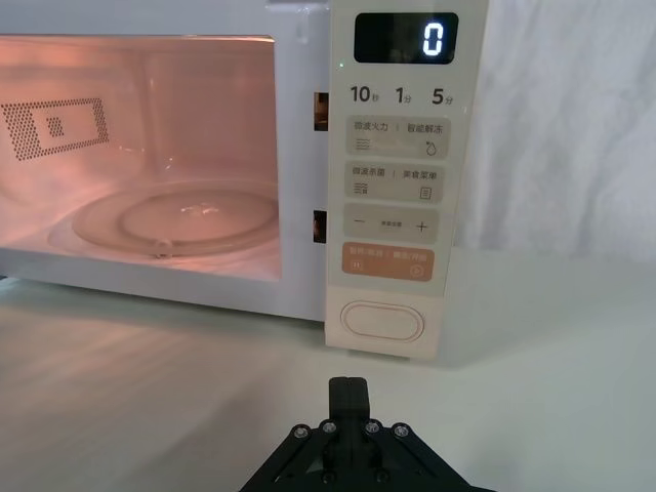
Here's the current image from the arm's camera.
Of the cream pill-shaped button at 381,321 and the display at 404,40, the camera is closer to the display.
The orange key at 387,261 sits 25.7 centimeters from the camera.
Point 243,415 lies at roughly 25.4 centimeters from the camera.
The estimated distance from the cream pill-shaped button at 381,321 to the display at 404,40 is 17.2 centimeters.
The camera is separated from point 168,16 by 22.6 centimeters.
